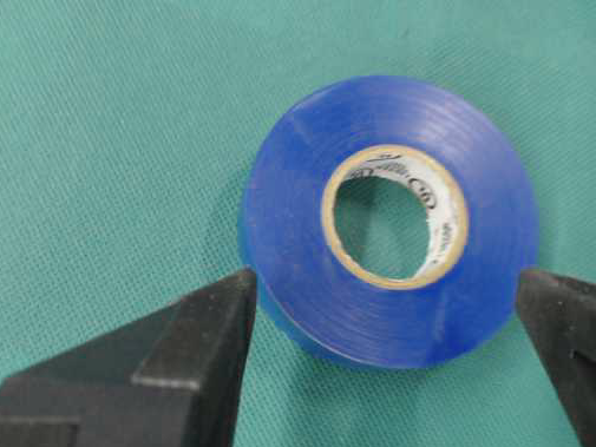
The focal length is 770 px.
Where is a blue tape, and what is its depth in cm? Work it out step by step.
Position in the image: (354, 321)
Opposite edges: (240, 222), (536, 222)
Size in pixels = 536 - 240 = 296 px
True size ≈ 7.3 cm
Depth = focal length · true size / size in pixels = 770 · 7.3 / 296 = 19.0 cm
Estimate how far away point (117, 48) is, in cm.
20.3
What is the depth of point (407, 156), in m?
0.183
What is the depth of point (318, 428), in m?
0.194
